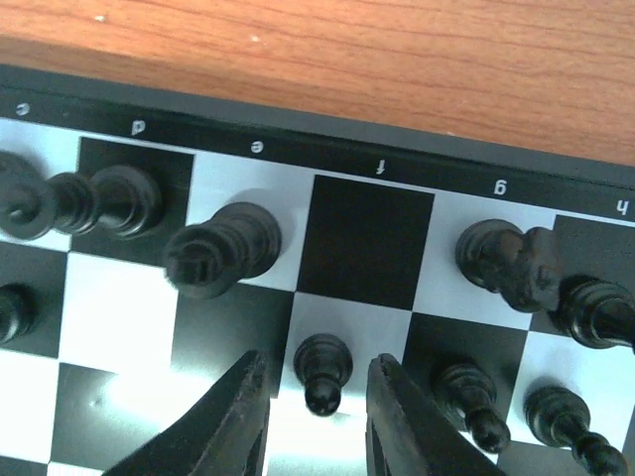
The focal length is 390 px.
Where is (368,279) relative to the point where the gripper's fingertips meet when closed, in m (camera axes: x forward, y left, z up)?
(0.007, -0.012, 0.021)

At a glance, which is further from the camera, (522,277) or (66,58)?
(66,58)

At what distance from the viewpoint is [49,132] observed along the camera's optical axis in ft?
0.335

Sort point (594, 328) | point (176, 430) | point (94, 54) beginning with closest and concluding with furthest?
point (176, 430) → point (594, 328) → point (94, 54)

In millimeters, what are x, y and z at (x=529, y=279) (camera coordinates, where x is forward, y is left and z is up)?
(72, -40, -8)

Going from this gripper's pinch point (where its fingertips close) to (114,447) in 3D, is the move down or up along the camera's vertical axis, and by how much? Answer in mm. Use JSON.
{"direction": "down", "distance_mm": 29}

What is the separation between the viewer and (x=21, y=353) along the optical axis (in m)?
0.109

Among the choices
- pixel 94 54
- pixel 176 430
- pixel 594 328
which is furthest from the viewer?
pixel 94 54

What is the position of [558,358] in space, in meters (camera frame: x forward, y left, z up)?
(0.104, -0.065, -0.033)

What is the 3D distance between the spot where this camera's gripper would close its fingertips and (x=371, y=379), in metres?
0.013

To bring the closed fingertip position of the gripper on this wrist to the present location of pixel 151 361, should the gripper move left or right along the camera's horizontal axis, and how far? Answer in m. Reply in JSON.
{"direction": "left", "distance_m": 0.048}

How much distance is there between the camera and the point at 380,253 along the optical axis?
102 millimetres

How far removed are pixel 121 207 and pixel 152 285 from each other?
0.025m

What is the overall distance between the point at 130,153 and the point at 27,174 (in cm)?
2.6

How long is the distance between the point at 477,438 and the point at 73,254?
0.111 meters

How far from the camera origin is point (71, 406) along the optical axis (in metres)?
0.110

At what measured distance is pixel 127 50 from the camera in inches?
4.54

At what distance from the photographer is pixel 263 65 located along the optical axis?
0.114 m

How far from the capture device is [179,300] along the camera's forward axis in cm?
10.6

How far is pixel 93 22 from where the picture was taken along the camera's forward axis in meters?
0.115

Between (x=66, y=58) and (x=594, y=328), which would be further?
(x=66, y=58)

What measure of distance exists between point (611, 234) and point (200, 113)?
111 mm

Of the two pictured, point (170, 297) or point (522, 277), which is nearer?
point (522, 277)

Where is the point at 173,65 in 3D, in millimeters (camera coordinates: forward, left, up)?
(115, 43, 51)

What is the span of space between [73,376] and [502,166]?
5.13 inches

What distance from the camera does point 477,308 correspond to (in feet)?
0.337
